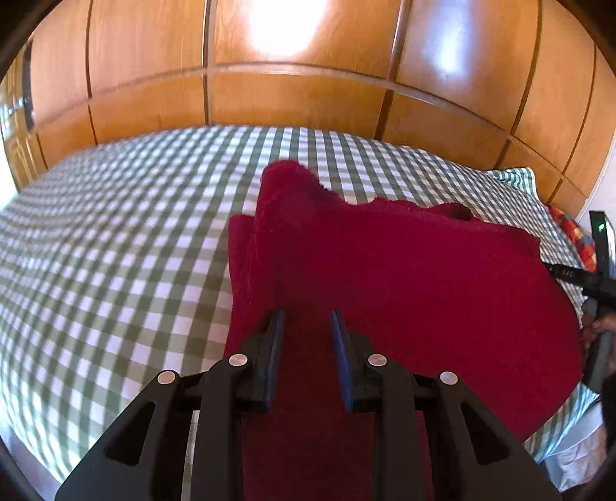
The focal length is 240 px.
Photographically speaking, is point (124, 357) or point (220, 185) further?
point (220, 185)

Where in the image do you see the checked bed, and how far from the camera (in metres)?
(126, 246), 0.195 metres

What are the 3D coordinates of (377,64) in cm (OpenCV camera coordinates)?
(14.5, -40.2, 36.2)

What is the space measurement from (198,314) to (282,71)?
480 mm

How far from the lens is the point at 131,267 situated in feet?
0.589

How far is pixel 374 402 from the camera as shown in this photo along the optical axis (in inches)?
2.47

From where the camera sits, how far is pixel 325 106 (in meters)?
0.441

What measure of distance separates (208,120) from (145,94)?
19.0cm

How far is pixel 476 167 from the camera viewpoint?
0.519 metres

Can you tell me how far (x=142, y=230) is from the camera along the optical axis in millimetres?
211

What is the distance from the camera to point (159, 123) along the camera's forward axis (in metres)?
0.427

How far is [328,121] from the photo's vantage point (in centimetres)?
46.5

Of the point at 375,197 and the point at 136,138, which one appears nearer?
the point at 375,197

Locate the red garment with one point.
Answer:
(405, 293)

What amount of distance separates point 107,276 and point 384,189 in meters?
0.352

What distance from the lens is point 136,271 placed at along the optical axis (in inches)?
6.99

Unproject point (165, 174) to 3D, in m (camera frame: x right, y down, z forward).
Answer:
(-0.208, -0.120, 0.286)

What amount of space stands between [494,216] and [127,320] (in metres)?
0.539

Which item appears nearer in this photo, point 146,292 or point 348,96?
point 146,292
